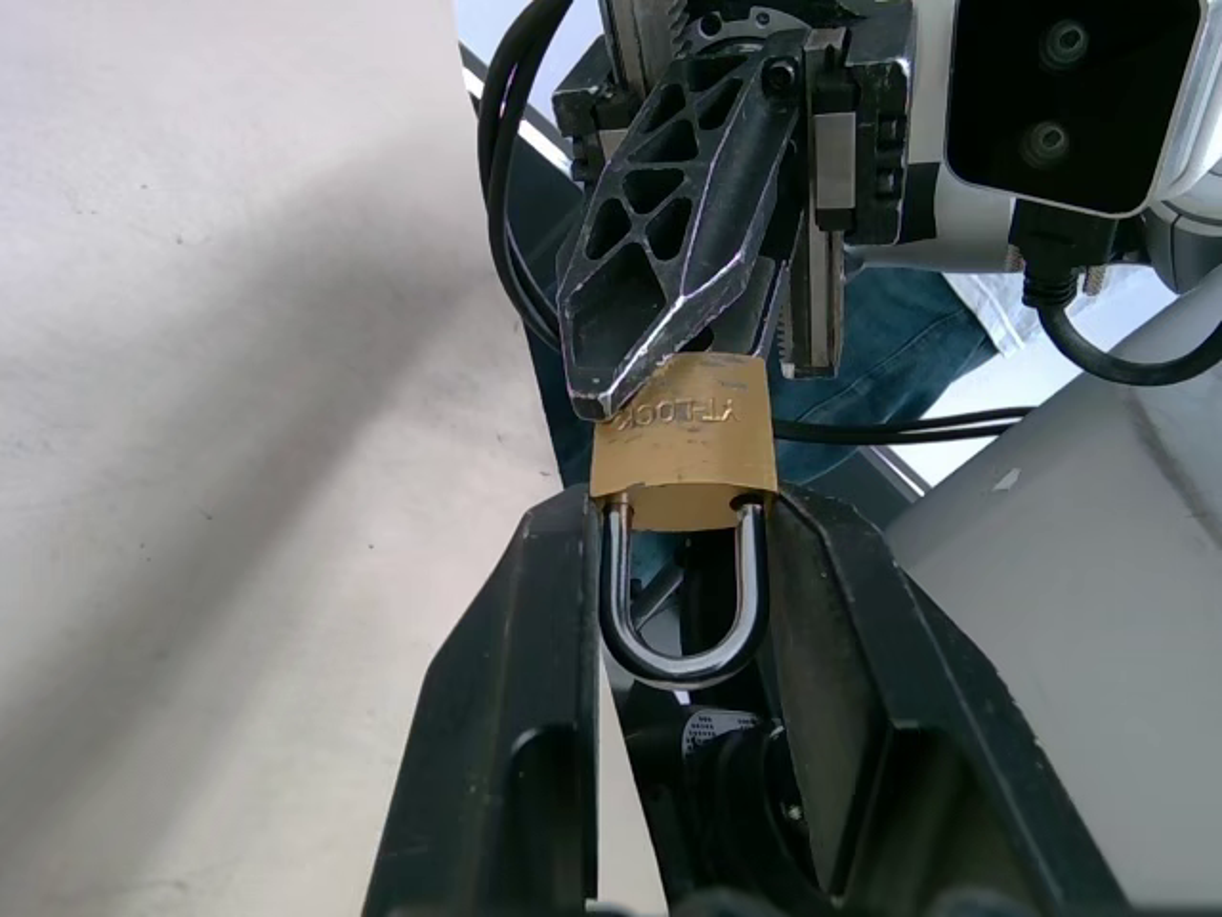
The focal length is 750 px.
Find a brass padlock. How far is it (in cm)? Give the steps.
Location: (682, 446)
Edge pixels: (594, 443), (772, 443)
Span in pixels = 772 - 594 = 178 px
Actual span ≈ 2.3 cm
Distance from the camera = focal length * actual span / span in pixels = 750 * 2.3 / 178 = 9.7 cm
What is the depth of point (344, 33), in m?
0.398
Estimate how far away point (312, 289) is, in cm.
27.4
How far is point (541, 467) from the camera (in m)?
0.314
